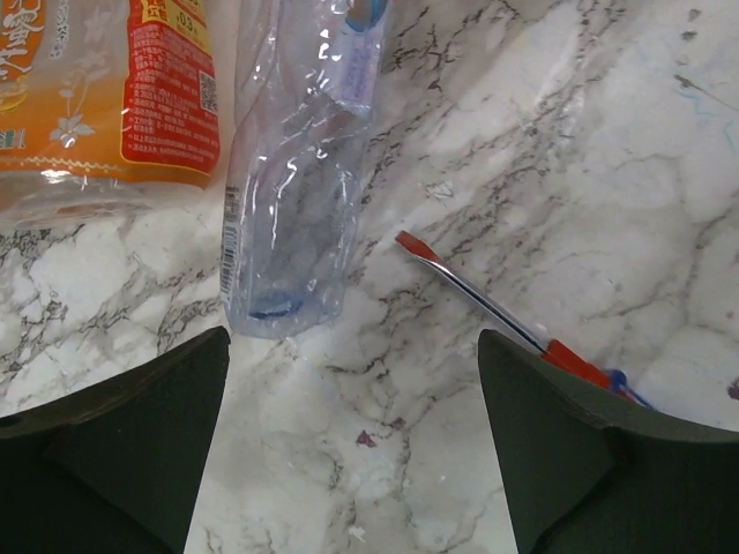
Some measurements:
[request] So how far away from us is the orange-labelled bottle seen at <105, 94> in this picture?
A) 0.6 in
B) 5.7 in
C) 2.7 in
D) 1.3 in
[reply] B
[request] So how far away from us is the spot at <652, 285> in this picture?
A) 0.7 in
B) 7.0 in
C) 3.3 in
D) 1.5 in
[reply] B
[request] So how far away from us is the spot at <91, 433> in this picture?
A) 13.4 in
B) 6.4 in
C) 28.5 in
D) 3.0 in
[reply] D
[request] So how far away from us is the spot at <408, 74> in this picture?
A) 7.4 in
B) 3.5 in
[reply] A
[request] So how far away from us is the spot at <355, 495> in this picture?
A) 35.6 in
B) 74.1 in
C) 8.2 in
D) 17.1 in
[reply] C
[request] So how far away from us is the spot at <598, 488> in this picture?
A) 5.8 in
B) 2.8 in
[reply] B
